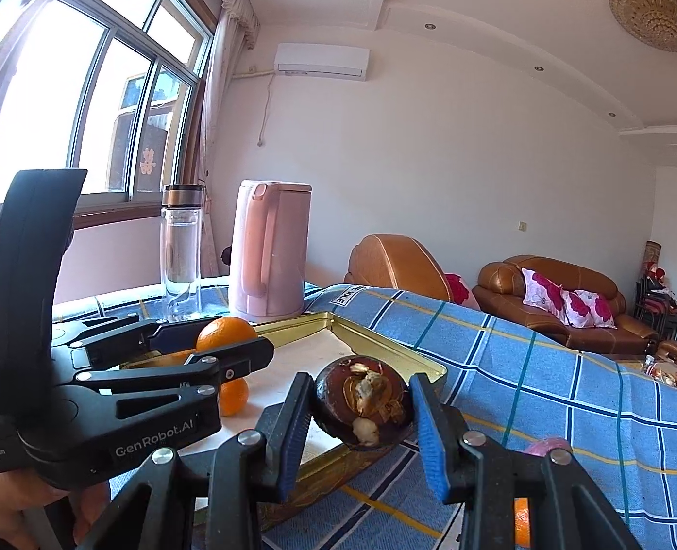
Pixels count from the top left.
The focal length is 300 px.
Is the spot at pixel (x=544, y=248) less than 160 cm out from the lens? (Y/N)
N
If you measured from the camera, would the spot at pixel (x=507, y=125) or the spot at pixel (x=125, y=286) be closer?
the spot at pixel (x=125, y=286)
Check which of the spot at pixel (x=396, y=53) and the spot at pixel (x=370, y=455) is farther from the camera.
the spot at pixel (x=396, y=53)
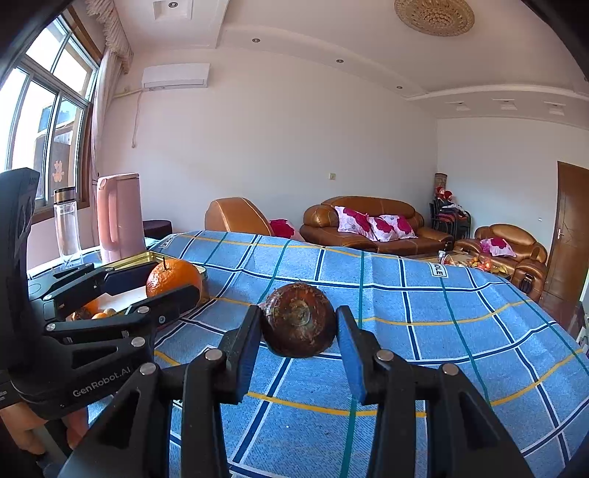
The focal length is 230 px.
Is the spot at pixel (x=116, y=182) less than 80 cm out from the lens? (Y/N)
Y
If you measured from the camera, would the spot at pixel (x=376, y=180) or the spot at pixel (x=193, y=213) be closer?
the spot at pixel (x=193, y=213)
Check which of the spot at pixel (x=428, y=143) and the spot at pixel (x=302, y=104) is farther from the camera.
the spot at pixel (x=428, y=143)
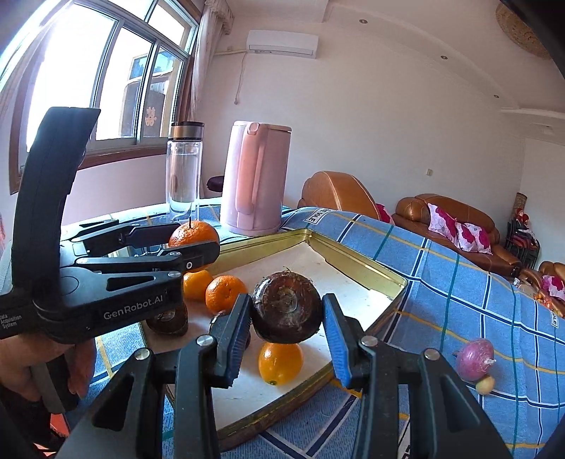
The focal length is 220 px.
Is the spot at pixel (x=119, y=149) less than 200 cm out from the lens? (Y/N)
Y
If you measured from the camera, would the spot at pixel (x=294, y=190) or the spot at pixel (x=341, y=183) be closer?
the spot at pixel (x=341, y=183)
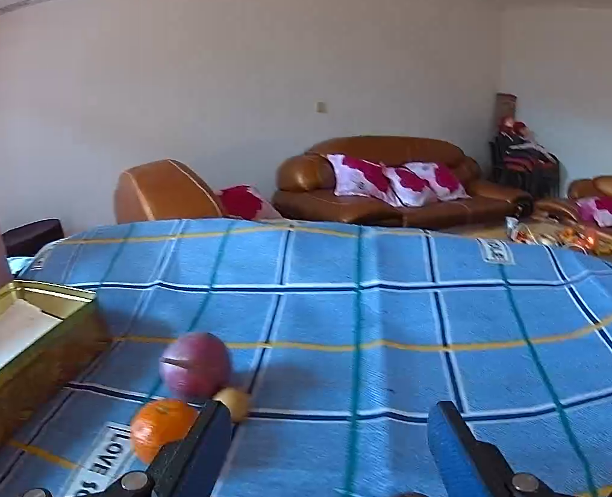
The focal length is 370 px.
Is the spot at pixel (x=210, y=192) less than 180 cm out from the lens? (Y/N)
Y
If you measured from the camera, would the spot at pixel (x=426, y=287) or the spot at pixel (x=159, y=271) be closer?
the spot at pixel (x=426, y=287)
